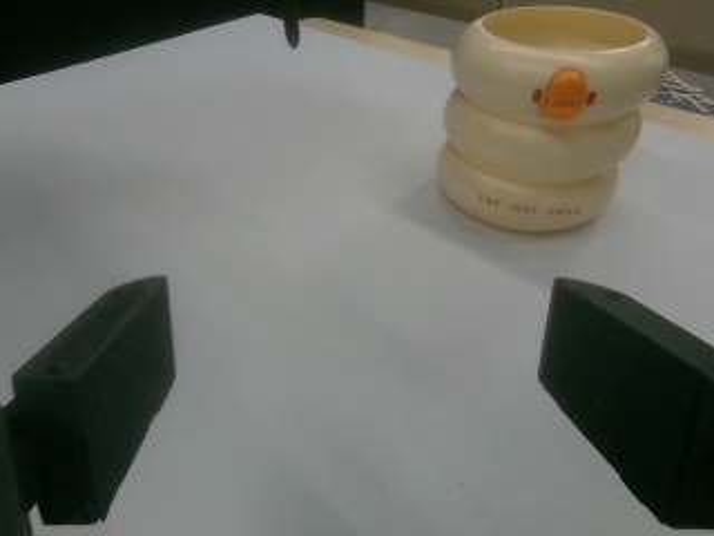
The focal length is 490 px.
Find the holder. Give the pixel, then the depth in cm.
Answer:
(554, 117), 23.5 cm

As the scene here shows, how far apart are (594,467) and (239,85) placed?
0.42 metres

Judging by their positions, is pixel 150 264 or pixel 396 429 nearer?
pixel 396 429

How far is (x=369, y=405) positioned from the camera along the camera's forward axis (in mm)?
202

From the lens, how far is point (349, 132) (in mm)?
387

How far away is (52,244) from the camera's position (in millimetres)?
276

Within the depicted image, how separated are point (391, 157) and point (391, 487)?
24.1 centimetres

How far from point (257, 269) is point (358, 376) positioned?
89 millimetres

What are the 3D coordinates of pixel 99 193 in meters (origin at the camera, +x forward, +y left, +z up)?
(0.319, 0.178, 0.052)

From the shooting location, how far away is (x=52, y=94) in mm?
441

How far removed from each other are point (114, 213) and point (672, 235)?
33.7 centimetres

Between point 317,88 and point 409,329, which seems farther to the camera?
point 317,88

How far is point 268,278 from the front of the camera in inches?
10.18

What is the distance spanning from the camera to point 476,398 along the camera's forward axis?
206 millimetres

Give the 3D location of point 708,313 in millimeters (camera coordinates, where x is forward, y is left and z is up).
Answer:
(244, -165, -22)

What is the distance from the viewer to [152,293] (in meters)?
0.09

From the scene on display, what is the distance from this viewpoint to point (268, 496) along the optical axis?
0.17 metres

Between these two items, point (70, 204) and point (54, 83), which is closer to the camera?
point (70, 204)
